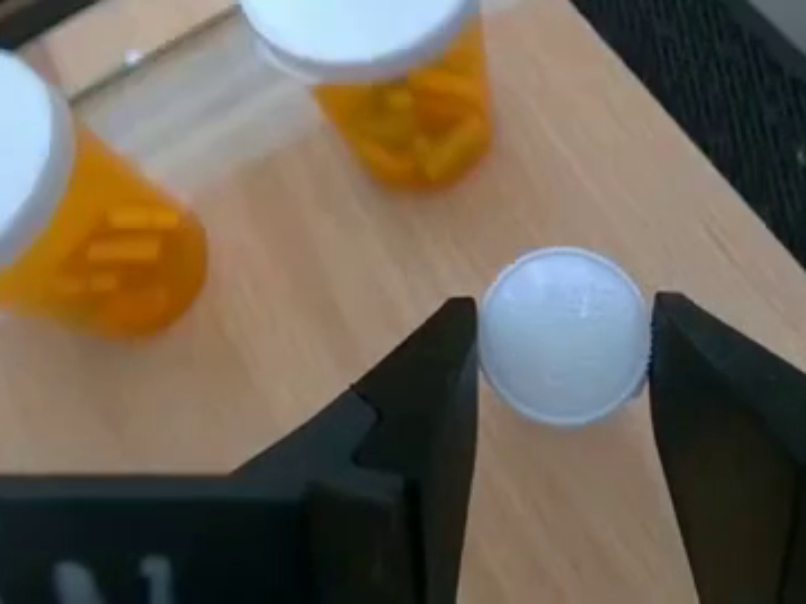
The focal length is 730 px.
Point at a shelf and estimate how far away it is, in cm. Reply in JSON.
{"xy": [661, 155], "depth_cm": 17.7}
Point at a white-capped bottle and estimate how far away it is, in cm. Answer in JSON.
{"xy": [560, 332], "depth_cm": 10.6}
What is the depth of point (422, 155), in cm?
16.6
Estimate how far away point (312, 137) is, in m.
0.188
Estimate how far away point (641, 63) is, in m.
0.664
